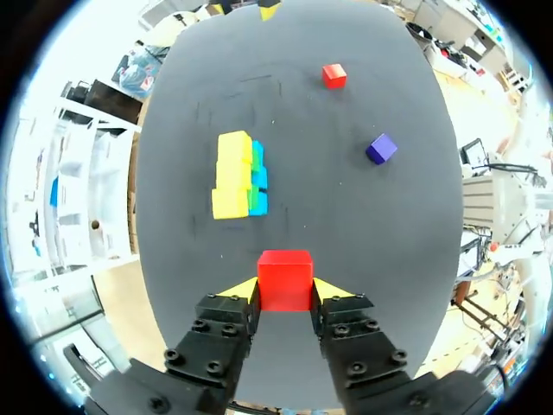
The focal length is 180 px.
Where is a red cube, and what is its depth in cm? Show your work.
Pixel: (284, 271)
Endpoints: (257, 280), (313, 280)
Span in pixels = 313 - 257 = 56 px
Actual span ≈ 3.4 cm
Distance = focal length × actual span / span in pixels = 180 × 3.4 / 56 = 10.9 cm
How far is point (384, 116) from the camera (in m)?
0.23
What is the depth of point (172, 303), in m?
0.31
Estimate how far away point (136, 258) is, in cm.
116.9
